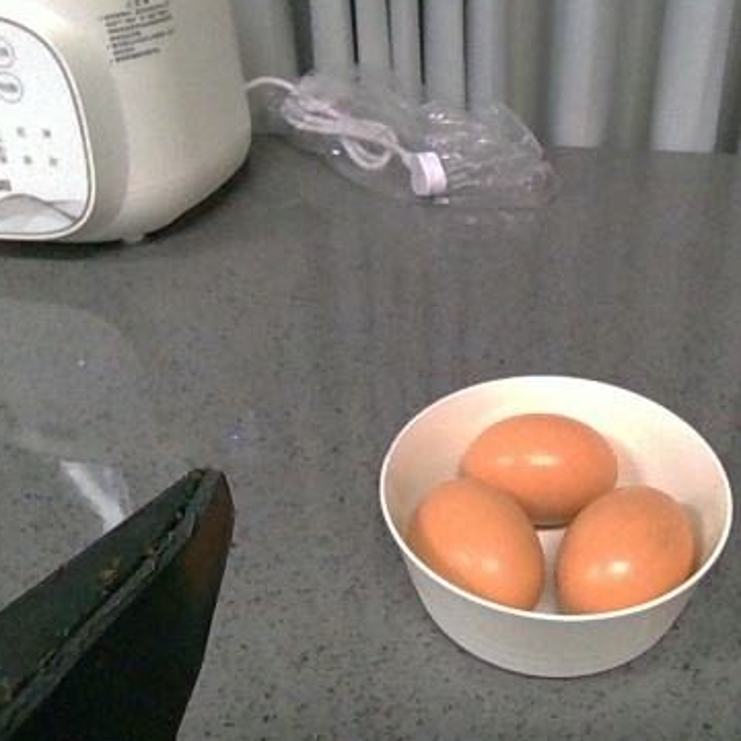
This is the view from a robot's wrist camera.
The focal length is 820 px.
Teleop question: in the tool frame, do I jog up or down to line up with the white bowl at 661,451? down
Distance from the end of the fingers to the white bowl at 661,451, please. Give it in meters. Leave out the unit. 0.220
